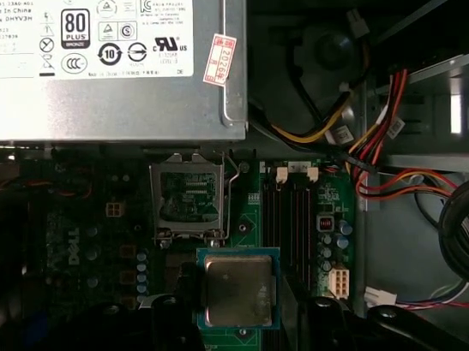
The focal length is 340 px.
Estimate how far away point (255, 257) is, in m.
0.15
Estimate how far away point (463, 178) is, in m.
0.23
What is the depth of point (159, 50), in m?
0.10
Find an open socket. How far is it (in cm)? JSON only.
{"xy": [187, 198], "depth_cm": 24.4}
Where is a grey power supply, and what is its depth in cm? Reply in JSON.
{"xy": [84, 43], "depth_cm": 10.2}
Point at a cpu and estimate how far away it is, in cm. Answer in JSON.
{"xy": [237, 289], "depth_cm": 15.4}
